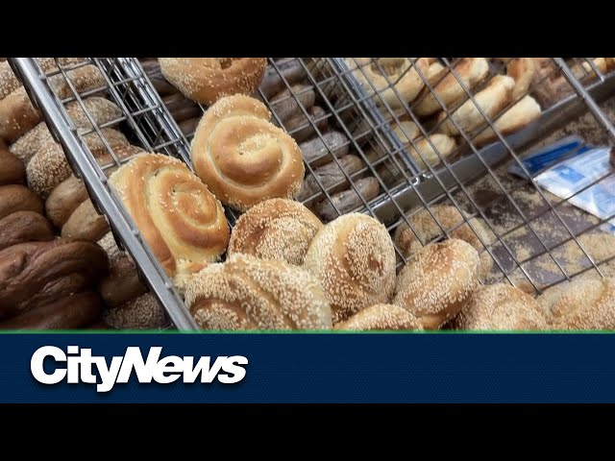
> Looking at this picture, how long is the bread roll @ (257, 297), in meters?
0.110 meters.
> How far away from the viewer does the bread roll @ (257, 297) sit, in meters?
0.721 meters.
